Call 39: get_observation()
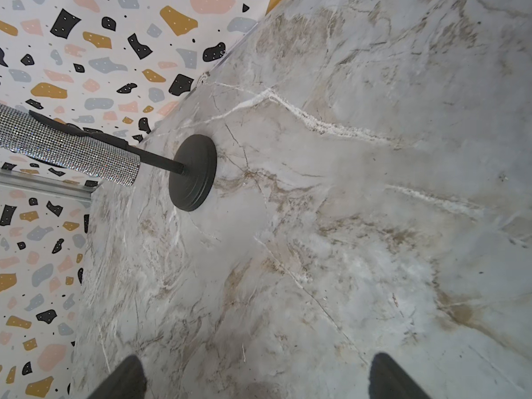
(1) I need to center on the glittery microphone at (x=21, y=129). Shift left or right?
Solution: left
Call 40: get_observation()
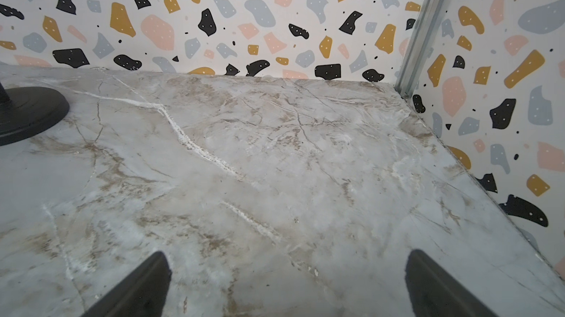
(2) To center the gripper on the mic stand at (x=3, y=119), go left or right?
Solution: left
